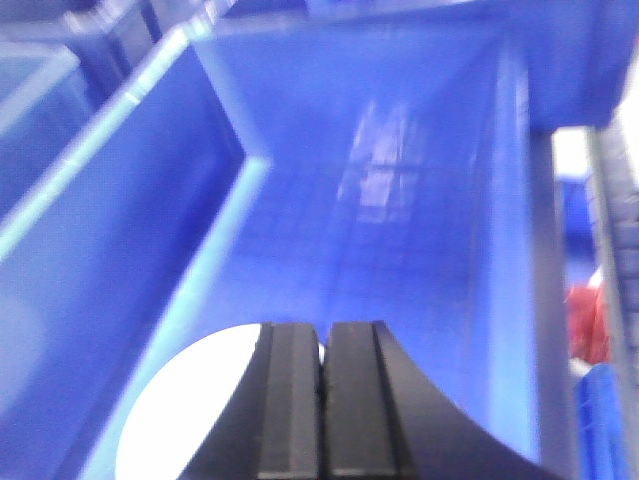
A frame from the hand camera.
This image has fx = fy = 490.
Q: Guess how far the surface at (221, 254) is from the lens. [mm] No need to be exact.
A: 545
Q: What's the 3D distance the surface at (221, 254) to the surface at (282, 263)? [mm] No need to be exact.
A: 73
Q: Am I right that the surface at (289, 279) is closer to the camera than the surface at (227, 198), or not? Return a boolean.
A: True
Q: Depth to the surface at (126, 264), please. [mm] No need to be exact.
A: 471
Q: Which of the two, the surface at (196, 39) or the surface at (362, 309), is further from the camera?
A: surface at (196, 39)
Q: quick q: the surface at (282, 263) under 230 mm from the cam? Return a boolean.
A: False
